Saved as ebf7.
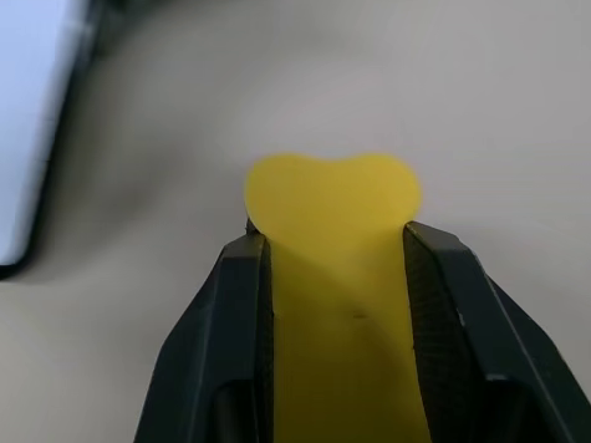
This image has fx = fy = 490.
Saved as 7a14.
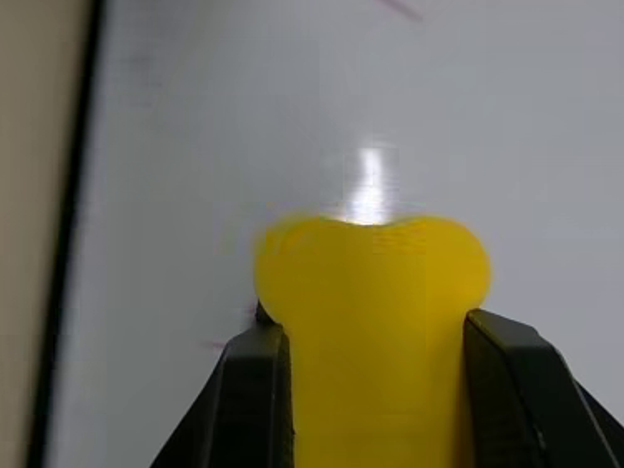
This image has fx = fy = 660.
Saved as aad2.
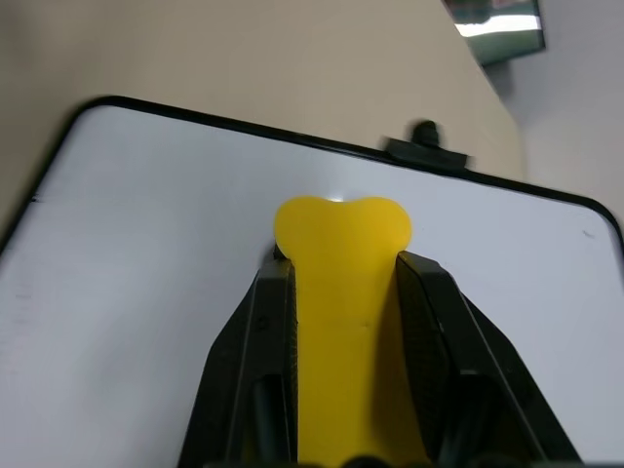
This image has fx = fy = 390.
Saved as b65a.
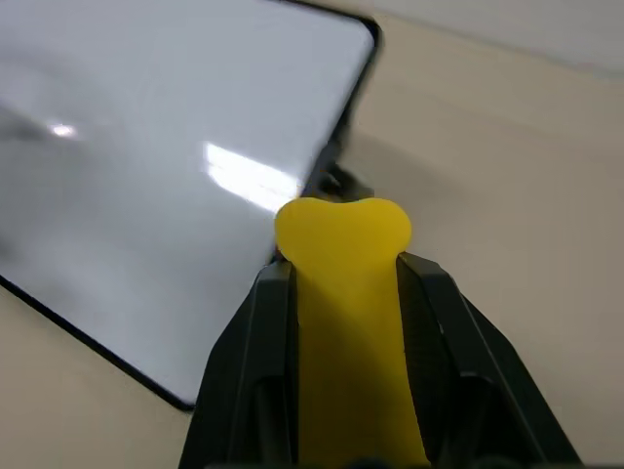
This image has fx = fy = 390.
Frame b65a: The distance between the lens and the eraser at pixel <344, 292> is 3.7 inches.
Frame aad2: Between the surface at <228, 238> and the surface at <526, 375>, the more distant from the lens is the surface at <228, 238>.
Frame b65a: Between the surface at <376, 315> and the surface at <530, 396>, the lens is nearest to the surface at <530, 396>.
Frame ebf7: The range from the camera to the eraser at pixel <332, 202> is 3.9 inches.
